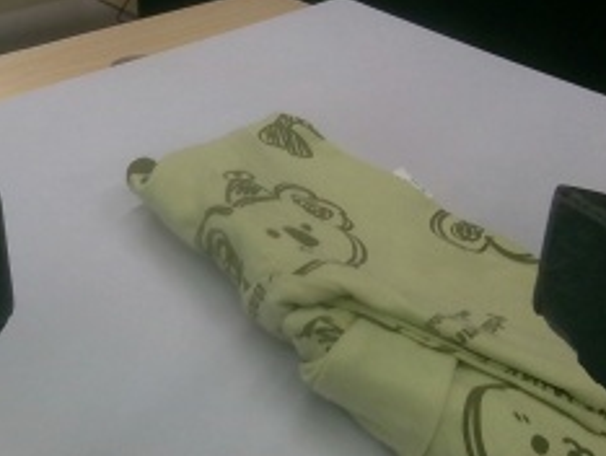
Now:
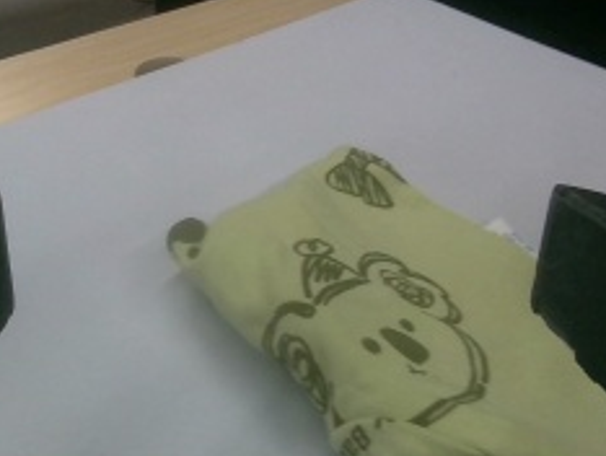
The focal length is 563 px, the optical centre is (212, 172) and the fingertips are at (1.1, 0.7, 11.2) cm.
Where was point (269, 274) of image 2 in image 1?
[201, 191]
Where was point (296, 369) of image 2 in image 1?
[219, 255]
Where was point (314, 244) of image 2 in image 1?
[240, 174]
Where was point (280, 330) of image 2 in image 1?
[207, 227]
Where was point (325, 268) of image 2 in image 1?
[245, 187]
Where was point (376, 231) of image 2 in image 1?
[295, 171]
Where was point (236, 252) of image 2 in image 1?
[177, 178]
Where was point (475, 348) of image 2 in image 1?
[358, 244]
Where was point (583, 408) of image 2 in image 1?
[433, 278]
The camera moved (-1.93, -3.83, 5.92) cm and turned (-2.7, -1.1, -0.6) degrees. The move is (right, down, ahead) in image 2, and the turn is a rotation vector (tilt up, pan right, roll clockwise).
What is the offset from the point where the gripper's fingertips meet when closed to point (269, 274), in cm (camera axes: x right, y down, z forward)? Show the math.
Match in image 1: (201, 191)
Lens distortion: small
With the camera's turn undone = (201, 191) rotated by (2.7, 1.1, 0.6) degrees = (212, 164)
Shift in y = 164 − 274 = -110 px
Pixels from centre = 164 − 172 = -8 px
Depth = (focal length × move down − pixels from centre × move ahead) / shift = (563 × (-3.83) − (-8) × 5.92) / (-110) = (-2156.29 − (-47.36)) / (-110) = -2108.93 / (-110) = 19.2 cm
Right of the camera = (x − centre x) × depth / focal length = (269 − 212) × 19.2 / 563 = 1.9 cm
Down from the camera = (y − centre y) × depth / focal length = (274 − 172) × 19.2 / 563 = 3.5 cm
Offset = (right, down, depth) − fingertips = (1.9, 3.5, 19.2) − (1.1, 0.7, 11.2) = (0.8, 2.8, 8.0) cm
Would the fingertips close on that exact spot? no
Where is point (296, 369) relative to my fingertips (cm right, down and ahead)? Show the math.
Match in image 1: (219, 255)
Lens distortion: small
With the camera's turn undone = (219, 255) rotated by (2.7, 1.1, 0.6) degrees = (229, 228)
Shift in y = 228 − 369 = -141 px
Pixels from centre = 228 − 172 = 56 px
Depth = (focal length × move down − pixels from centre × move ahead) / shift = (563 × (-3.83) − 56 × 5.92) / (-141) = (-2156.29 − 331.52) / (-141) = -2487.81 / (-141) = 17.6 cm
Right of the camera = (x − centre x) × depth / focal length = (296 − 212) × 17.6 / 563 = 2.6 cm
Down from the camera = (y − centre y) × depth / focal length = (369 − 172) × 17.6 / 563 = 6.2 cm
Offset = (right, down, depth) − fingertips = (2.6, 6.2, 17.6) − (1.1, 0.7, 11.2) = (1.5, 5.5, 6.4) cm
Would the fingertips close on that exact spot? no
